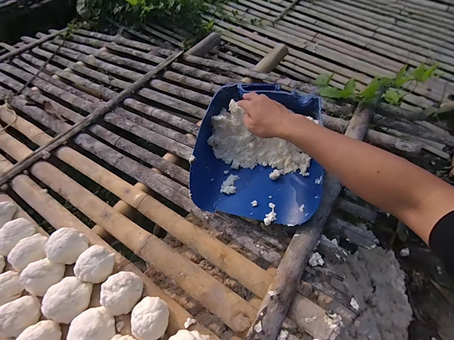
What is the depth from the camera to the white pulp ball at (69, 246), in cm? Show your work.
Opposite edges: (45, 246), (88, 246)
Real size parallel to the image plane ~ 10.1 cm
Apparent size = 88 - 45 = 43 px
Focal length ~ 240 px
Depth = focal length * real size / apparent size = 240 * 10.1 / 43 = 56.4 cm
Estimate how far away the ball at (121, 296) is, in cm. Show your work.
Opposite edges: (121, 271), (121, 314)
Real size parallel to the image plane ~ 8.8 cm
Apparent size = 314 - 271 = 43 px
Depth = focal length * real size / apparent size = 240 * 8.8 / 43 = 49.1 cm
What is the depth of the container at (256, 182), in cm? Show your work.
Opposite edges: (256, 83), (257, 220)
Real size parallel to the image plane ~ 34.1 cm
Apparent size = sqrt((257 - 256)**2 + (220 - 83)**2) = 137 px
Depth = focal length * real size / apparent size = 240 * 34.1 / 137 = 59.7 cm
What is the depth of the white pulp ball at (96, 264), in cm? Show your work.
Opposite edges: (75, 264), (114, 264)
Real size parallel to the image plane ~ 8.7 cm
Apparent size = 114 - 75 = 39 px
Depth = focal length * real size / apparent size = 240 * 8.7 / 39 = 53.5 cm
